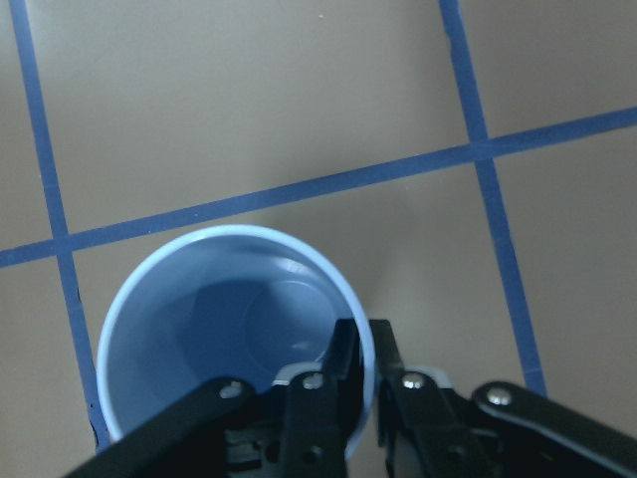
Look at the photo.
Q: the point at (617, 161) further than 6 inches from cam
1: No 2: Yes
A: 2
Q: Looking at this photo, is the point at (459, 240) farther from the camera than the point at (461, 417)?
1: No 2: Yes
A: 2
Q: Report the depth value at the point at (502, 225).
1: 13.1 inches 2: 9.3 inches
A: 2
Q: What depth does the camera see the point at (48, 322) at?
1: 10.3 inches 2: 5.9 inches
A: 1
